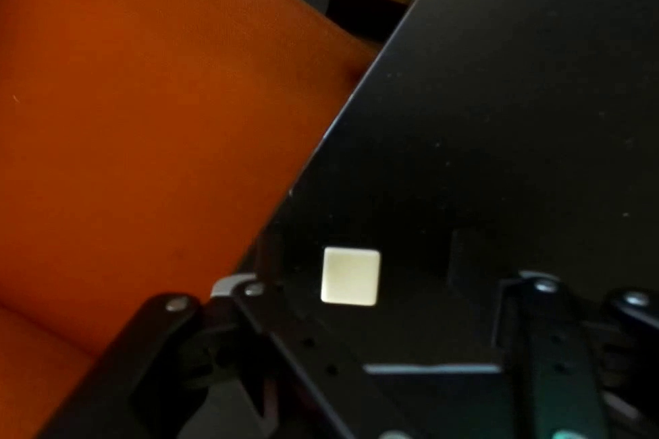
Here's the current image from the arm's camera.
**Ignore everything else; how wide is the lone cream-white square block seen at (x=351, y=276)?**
0.020m

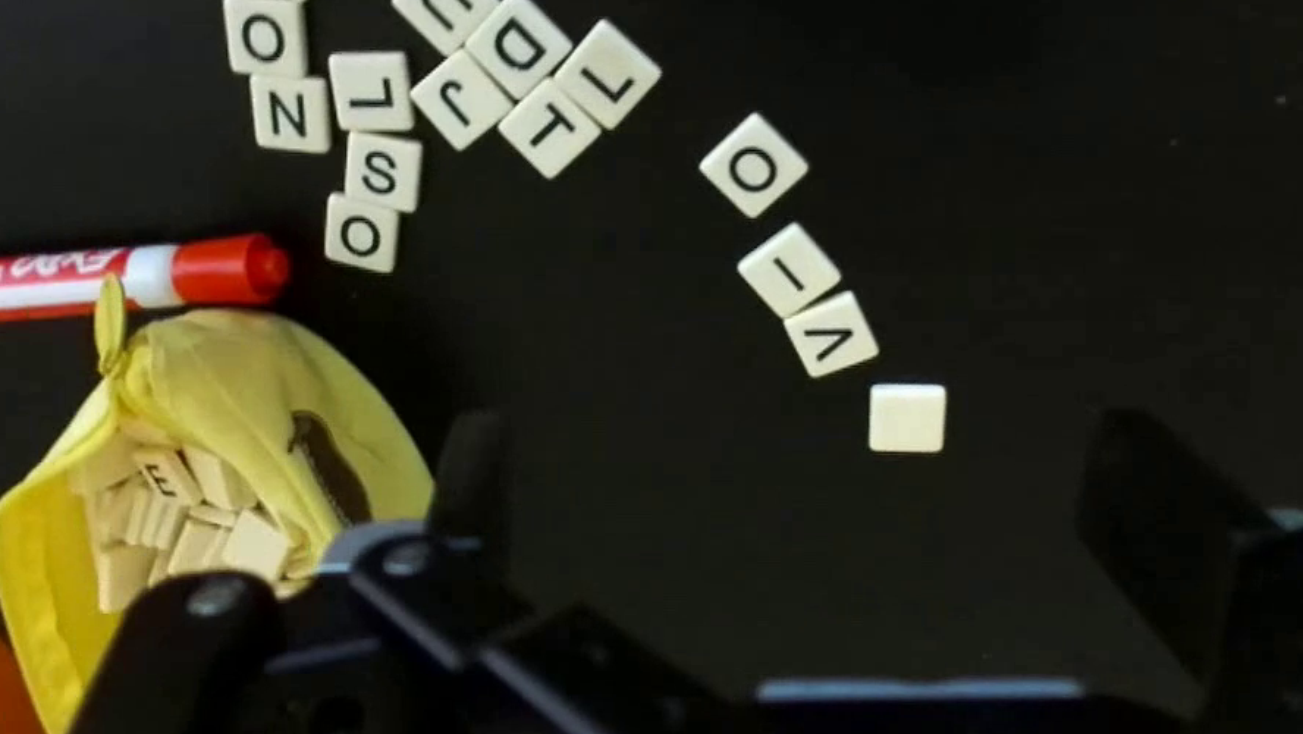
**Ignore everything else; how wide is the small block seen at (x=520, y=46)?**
0.019m

